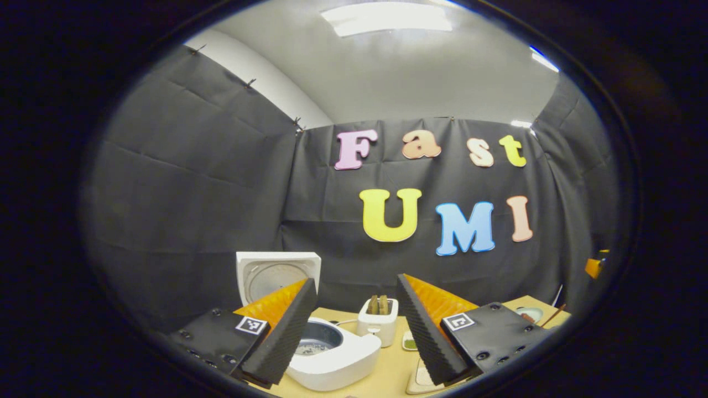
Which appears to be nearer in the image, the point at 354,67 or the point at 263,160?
the point at 263,160

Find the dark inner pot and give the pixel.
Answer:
(315, 340)

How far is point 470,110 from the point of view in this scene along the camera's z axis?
1987 millimetres

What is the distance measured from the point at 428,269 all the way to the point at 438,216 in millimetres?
321

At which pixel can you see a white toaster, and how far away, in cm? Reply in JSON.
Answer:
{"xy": [378, 323], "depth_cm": 43.7}

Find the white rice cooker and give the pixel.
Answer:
[332, 359]

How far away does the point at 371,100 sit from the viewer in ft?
7.984

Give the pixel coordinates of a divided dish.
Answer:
(410, 342)

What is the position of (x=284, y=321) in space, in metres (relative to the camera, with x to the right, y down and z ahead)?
(-0.039, 0.078, 0.073)

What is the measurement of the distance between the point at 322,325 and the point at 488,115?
11.075 feet

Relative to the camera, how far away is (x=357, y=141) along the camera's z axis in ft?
3.928

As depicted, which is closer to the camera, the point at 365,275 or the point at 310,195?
the point at 365,275

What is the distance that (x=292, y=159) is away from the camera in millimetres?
1316

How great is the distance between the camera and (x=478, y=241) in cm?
73.5

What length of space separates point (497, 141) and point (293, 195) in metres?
1.519

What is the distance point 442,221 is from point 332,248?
2.076ft

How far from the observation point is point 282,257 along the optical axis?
42.7 cm

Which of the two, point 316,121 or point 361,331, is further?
point 316,121

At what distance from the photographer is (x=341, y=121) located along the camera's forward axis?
3.103m

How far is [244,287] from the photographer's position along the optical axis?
34.9cm

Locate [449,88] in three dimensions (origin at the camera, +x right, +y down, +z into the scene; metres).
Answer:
(1.367, -1.806, 1.722)
